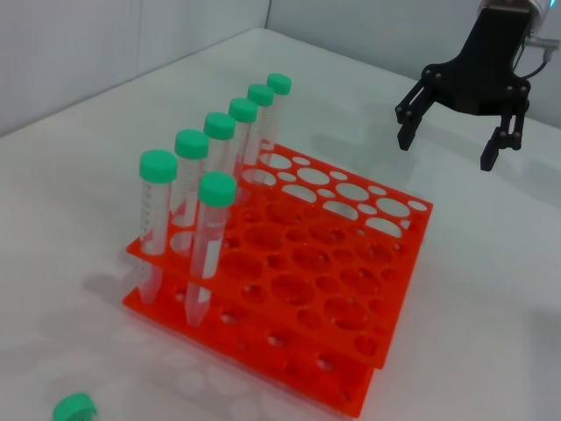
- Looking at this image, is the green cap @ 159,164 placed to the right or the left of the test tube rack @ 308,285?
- Left
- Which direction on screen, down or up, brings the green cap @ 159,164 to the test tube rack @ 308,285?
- Down
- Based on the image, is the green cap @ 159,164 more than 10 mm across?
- Yes
